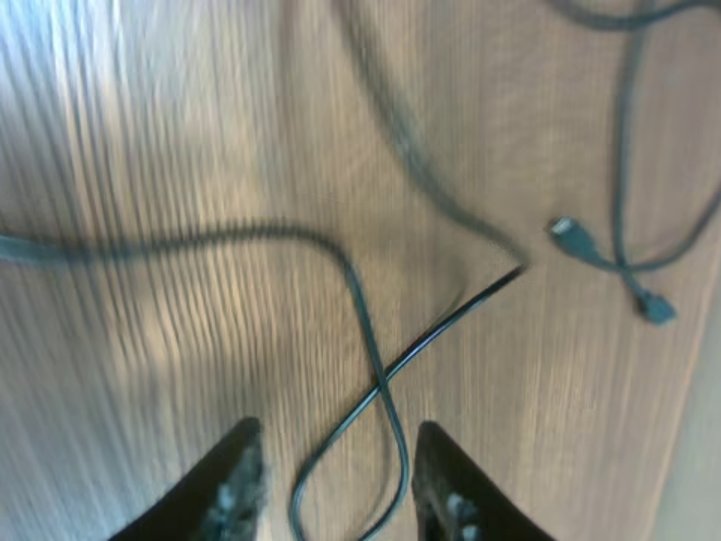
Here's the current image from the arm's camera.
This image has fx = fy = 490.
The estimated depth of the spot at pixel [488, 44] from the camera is 0.167 m.
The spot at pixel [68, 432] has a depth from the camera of 0.128 m.
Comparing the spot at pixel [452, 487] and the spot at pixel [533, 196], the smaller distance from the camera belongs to the spot at pixel [452, 487].
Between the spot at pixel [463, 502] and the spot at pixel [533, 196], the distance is 0.165 m.
